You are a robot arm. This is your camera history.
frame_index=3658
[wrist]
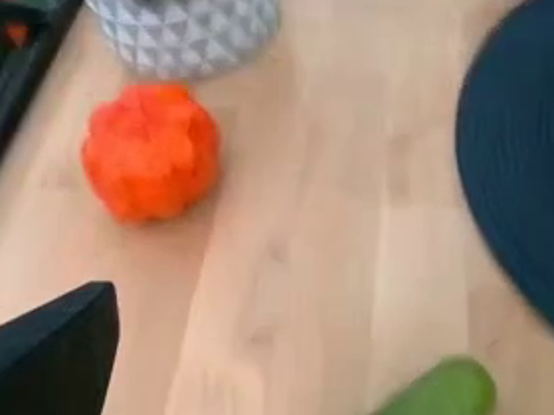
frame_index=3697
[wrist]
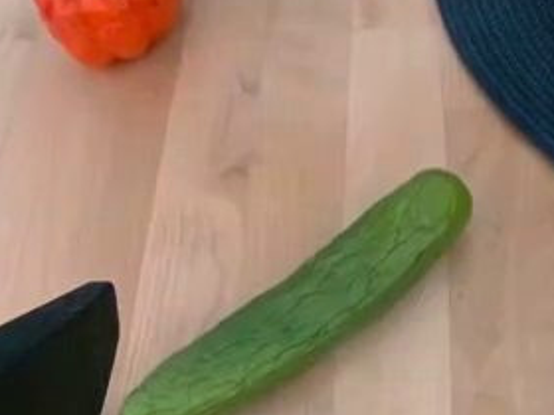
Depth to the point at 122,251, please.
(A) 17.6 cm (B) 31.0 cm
(B) 31.0 cm

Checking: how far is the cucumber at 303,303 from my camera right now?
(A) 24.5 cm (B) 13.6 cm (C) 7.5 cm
(A) 24.5 cm

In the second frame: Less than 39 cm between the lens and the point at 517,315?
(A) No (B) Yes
(B) Yes

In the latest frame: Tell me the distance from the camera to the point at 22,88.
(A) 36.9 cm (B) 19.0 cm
(A) 36.9 cm

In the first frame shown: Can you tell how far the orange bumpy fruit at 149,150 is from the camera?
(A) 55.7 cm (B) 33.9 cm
(B) 33.9 cm

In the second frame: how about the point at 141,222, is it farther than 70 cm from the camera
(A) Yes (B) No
(B) No

